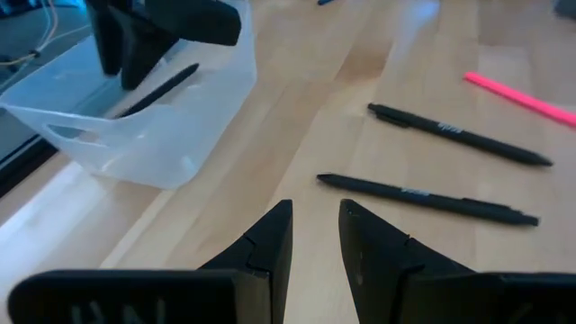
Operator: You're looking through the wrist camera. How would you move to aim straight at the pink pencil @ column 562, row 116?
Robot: Right by 21.6 cm; up by 1.1 cm.
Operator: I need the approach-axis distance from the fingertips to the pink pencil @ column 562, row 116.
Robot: 14.4 cm.
